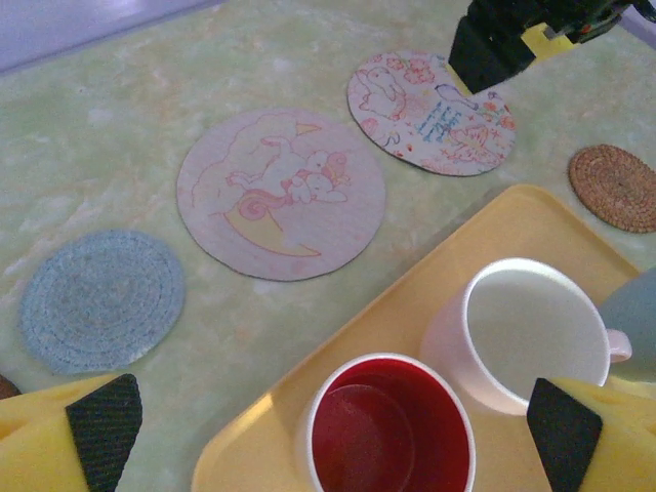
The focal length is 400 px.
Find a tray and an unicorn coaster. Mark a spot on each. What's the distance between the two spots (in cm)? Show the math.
Tray: at (410, 309), depth ≈ 31.3 cm
Unicorn coaster: at (279, 194), depth ≈ 34.6 cm
Offset in the image plane ≈ 14.1 cm
Depth offset = 34.6 - 31.3 = 3.3 cm
Total distance = √(offset in the image plane² + depth offset²) = √(14.1² + 3.3²) = 14.5 cm
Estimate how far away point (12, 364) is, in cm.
25.7
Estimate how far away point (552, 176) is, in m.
0.407
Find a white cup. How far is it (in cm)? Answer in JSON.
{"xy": [533, 332], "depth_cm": 25.2}
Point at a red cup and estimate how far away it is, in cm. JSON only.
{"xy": [388, 432], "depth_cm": 26.2}
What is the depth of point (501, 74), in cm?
30.2
